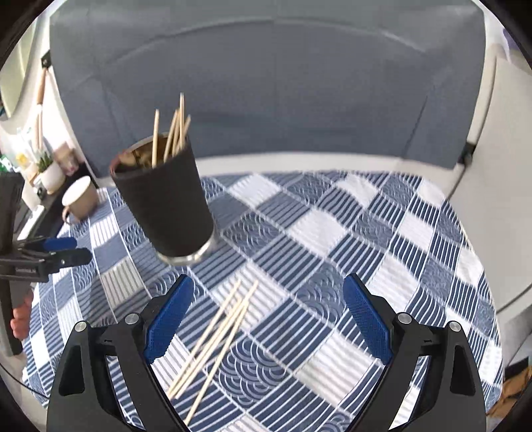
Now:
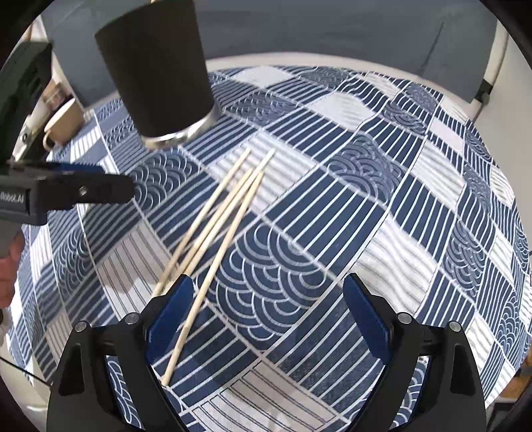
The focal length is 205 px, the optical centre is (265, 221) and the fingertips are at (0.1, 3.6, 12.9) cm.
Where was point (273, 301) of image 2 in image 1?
[252, 384]
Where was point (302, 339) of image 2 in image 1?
[270, 404]
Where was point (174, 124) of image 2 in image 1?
[183, 244]
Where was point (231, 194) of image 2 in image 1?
[228, 317]
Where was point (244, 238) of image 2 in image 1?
[236, 347]
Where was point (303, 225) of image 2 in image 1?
[273, 340]
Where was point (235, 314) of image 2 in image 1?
[230, 389]
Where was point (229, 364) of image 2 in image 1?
[224, 417]
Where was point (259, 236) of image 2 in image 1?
[245, 346]
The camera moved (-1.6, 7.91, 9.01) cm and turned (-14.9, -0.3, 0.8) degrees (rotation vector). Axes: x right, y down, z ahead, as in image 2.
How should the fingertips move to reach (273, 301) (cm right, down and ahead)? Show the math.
In image 1: (252, 384)
Lens distortion: too large to triangulate
Depth ≈ 13.2 cm
Right of the camera ≈ 0.5 cm
Down from the camera ≈ 5.5 cm
Offset = (right, down, depth) - fingertips = (0.5, 5.5, 13.2) - (0.1, 3.6, 12.9) = (0.4, 1.9, 0.3) cm
Between the fingers? no
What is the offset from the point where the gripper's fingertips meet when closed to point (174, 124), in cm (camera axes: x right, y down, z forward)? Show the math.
In image 1: (183, 244)
Lens distortion: too large to triangulate
Depth ≈ 19.1 cm
Right of the camera ≈ -10.0 cm
Down from the camera ≈ -10.6 cm
Offset = (right, down, depth) - fingertips = (-10.0, -10.6, 19.1) - (0.1, 3.6, 12.9) = (-10.1, -14.2, 6.2) cm
Between the fingers? no
